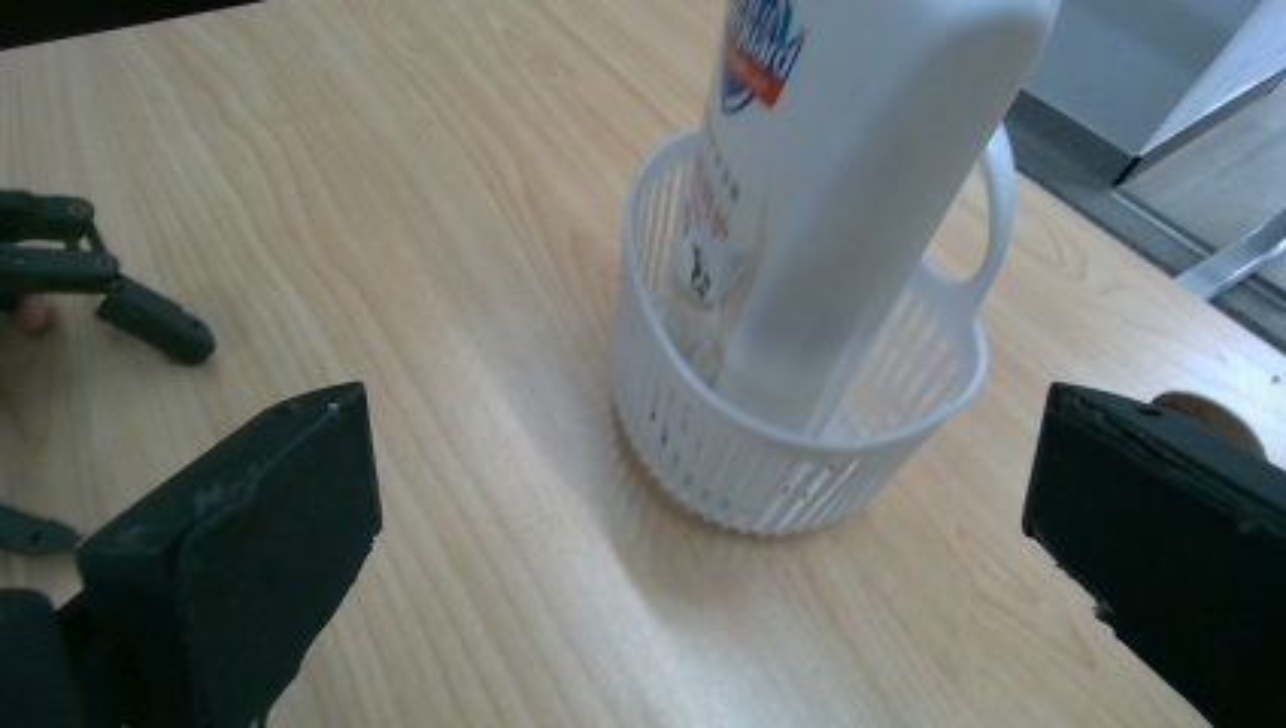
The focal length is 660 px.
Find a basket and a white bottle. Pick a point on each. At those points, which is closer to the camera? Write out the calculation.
Basket: at (768, 480), depth: about 19.7 cm
White bottle: at (862, 86), depth: about 11.9 cm
Depths: 11.9 < 19.7
Answer: white bottle
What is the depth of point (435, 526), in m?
0.243
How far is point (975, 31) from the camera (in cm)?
10.4
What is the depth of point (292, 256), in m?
0.314
